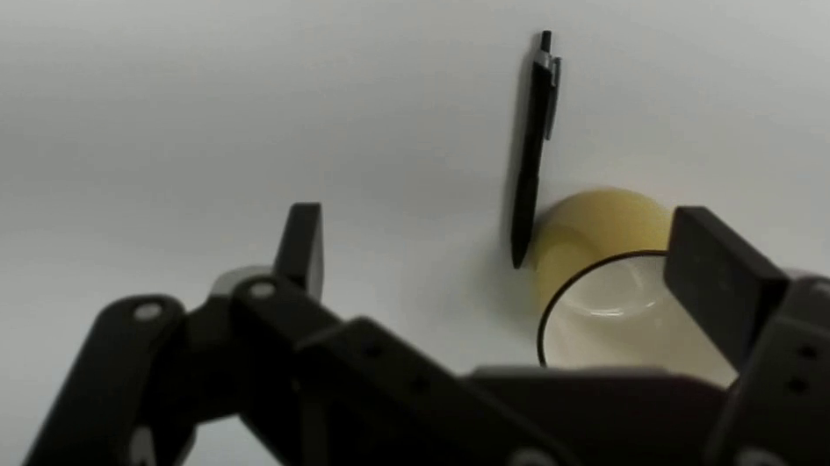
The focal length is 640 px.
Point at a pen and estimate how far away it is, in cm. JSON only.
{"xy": [548, 65], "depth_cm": 34.5}
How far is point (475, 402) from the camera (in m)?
0.079
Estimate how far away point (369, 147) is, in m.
0.377
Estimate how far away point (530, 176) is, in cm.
36.9
